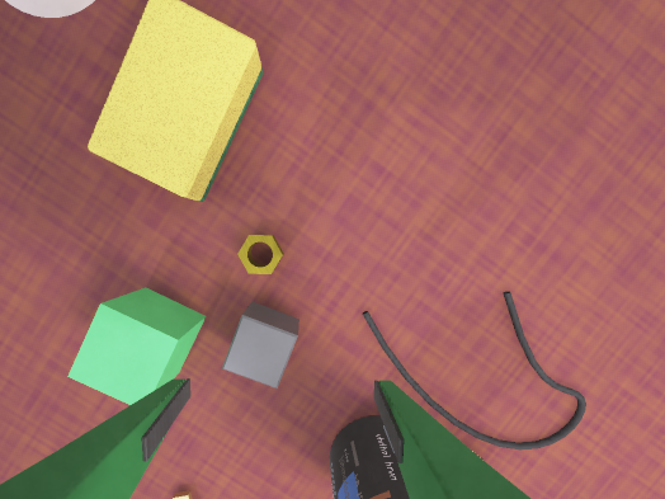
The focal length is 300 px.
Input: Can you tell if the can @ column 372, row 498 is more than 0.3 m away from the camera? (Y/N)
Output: N
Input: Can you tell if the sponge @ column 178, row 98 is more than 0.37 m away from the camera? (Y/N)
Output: N
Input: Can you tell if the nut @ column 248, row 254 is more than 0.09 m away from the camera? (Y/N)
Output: Y
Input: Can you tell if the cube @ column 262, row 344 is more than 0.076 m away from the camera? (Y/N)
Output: Y
